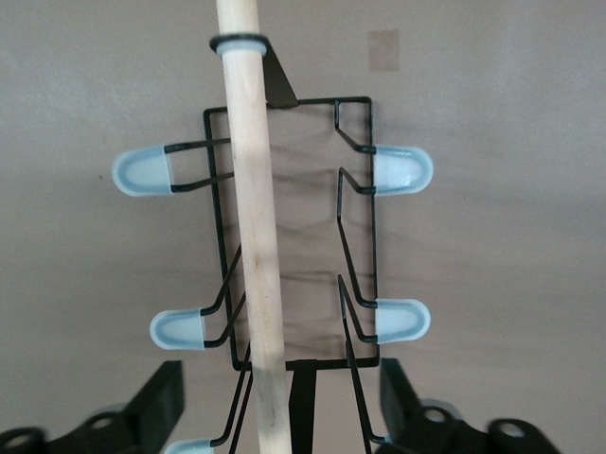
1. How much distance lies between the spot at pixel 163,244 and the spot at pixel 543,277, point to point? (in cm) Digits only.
32.9
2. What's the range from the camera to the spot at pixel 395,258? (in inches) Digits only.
12.3
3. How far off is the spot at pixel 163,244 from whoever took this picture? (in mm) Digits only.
321
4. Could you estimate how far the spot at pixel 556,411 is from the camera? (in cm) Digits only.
33.7
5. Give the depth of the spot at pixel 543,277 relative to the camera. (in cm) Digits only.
31.0
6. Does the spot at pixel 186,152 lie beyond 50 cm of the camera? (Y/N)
N
